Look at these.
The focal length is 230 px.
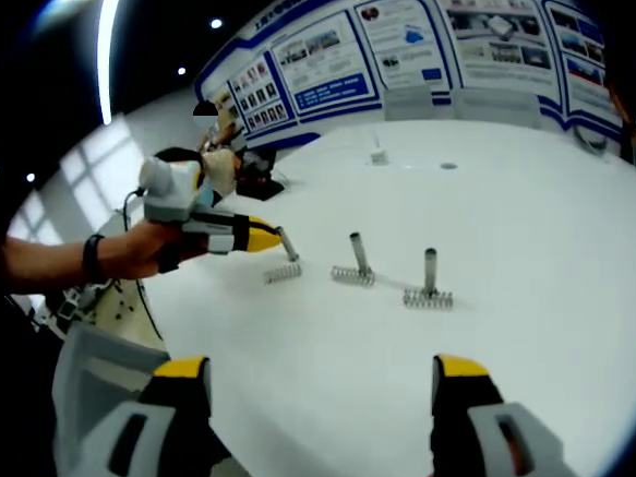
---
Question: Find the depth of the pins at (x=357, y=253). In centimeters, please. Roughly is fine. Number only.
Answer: 25

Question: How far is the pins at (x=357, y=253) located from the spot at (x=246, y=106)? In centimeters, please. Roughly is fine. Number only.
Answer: 371

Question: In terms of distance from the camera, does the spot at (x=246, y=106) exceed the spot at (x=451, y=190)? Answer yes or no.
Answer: Yes.

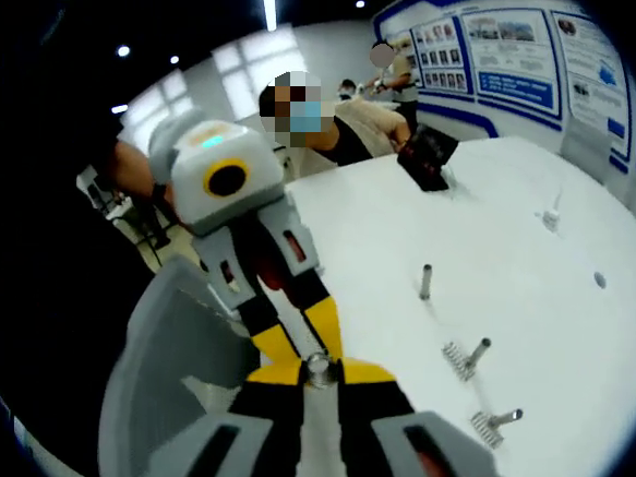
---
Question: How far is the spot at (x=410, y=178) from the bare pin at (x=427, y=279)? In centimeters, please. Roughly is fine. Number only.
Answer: 38

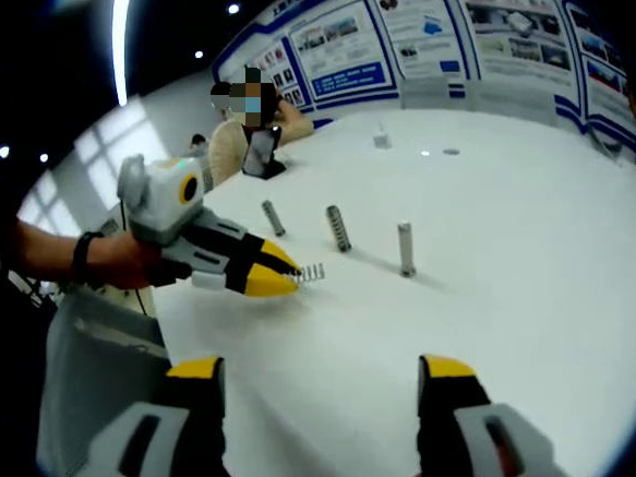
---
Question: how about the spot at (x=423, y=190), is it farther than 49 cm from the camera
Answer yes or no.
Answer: No.

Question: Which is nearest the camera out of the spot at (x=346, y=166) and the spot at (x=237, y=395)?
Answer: spot at (x=237, y=395)

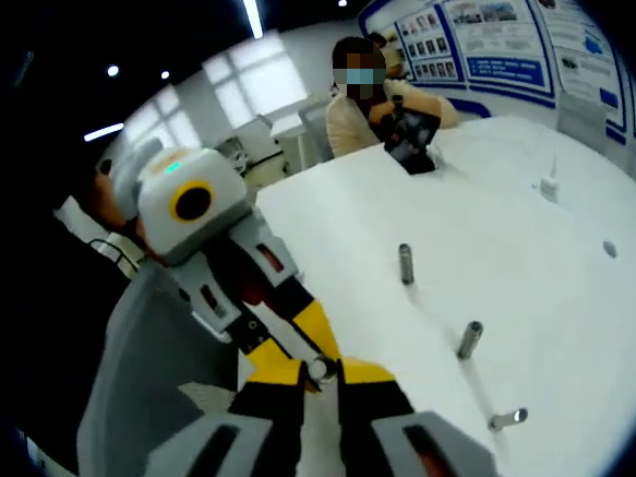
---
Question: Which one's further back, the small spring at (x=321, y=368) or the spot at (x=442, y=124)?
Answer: spot at (x=442, y=124)

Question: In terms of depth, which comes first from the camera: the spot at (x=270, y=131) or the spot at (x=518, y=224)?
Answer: spot at (x=518, y=224)

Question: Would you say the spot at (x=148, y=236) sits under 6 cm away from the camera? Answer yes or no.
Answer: No.

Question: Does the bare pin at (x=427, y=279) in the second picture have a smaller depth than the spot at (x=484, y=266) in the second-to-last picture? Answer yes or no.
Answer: No.

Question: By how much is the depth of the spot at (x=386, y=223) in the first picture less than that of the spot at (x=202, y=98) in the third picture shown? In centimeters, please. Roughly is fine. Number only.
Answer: 314

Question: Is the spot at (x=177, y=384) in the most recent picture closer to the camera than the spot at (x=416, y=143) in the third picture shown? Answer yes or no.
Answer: Yes.

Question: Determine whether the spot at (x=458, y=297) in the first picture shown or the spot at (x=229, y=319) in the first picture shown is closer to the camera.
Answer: spot at (x=458, y=297) in the first picture shown

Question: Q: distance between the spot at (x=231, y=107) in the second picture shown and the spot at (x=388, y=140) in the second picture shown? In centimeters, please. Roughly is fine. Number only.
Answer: 389

